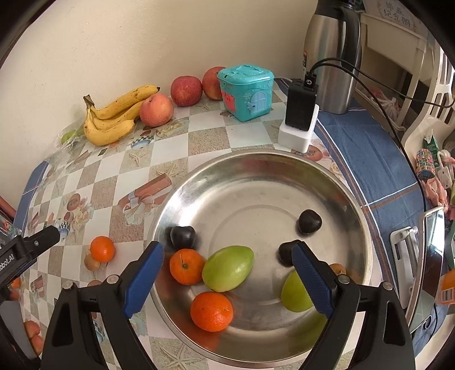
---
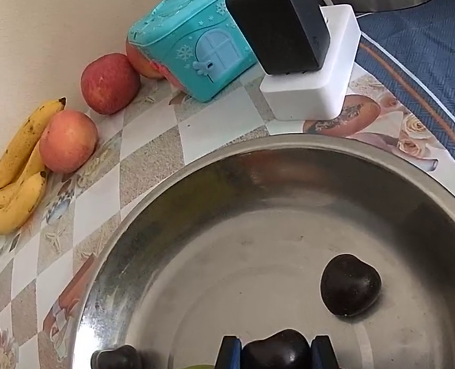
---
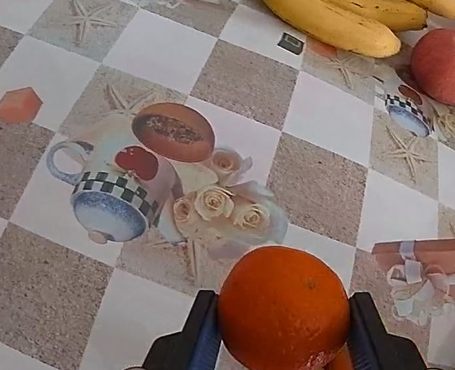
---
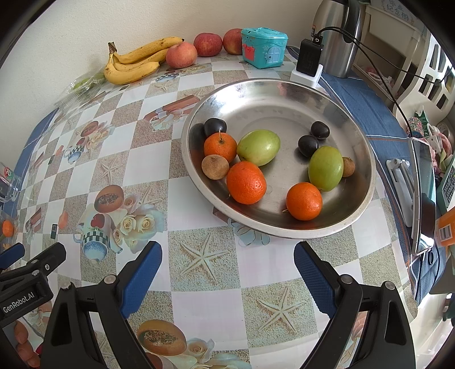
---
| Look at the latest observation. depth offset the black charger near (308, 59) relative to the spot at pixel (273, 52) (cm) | -4.9 |
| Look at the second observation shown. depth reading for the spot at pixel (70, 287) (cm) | 25.1 |
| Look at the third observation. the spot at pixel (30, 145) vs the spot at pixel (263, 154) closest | spot at pixel (30, 145) |
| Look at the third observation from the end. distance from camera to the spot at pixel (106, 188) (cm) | 29.3 |
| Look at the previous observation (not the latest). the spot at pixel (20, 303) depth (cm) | 18.4 |
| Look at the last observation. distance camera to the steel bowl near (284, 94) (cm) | 22.7 |
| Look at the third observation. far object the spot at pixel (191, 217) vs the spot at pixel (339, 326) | spot at pixel (191, 217) |
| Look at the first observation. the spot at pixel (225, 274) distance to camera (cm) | 13.9 |
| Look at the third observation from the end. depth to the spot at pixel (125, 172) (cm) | 28.9 |
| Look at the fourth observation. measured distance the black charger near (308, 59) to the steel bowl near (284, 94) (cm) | 9.3 |
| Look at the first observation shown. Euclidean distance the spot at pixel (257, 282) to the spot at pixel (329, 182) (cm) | 13.7 |
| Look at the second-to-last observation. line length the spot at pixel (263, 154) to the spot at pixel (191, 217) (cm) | 6.5 |
